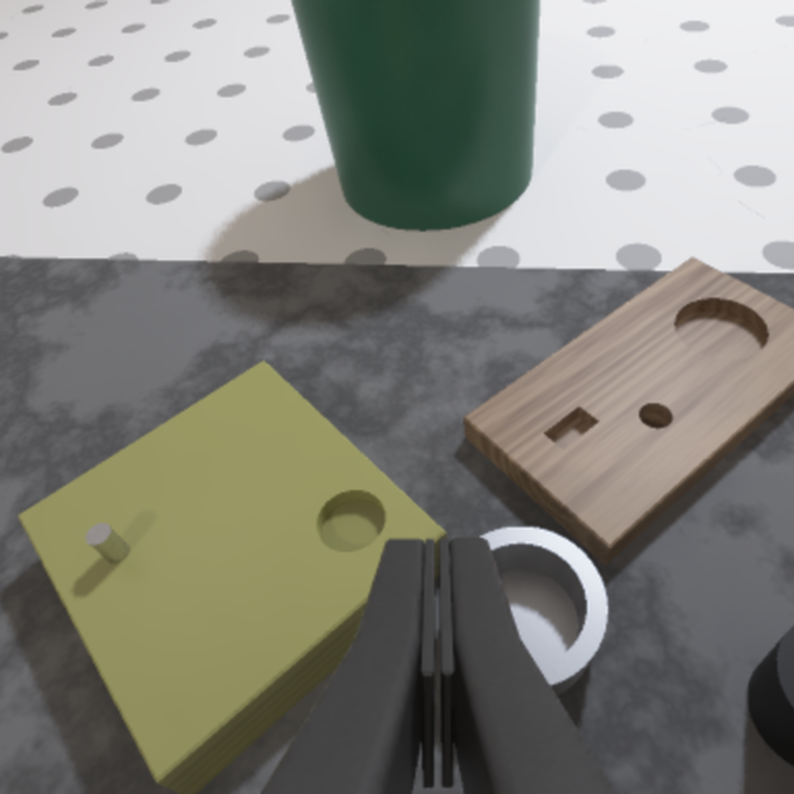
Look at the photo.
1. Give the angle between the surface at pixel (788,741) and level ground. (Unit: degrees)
90°
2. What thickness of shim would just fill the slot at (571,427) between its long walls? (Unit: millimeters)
7 millimetres
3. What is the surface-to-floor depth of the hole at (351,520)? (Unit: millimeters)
5 millimetres
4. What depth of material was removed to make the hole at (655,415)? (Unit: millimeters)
7 millimetres
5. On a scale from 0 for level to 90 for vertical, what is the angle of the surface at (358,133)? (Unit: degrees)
88°
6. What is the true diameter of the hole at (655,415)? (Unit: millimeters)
8 millimetres
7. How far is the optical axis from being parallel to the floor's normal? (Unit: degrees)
41°
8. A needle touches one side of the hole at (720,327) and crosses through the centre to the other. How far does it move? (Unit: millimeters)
25 millimetres
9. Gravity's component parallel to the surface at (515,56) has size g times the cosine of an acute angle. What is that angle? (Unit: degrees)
2°
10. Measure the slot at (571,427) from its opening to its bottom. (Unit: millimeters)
5 millimetres
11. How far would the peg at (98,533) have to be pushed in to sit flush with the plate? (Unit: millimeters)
9 millimetres
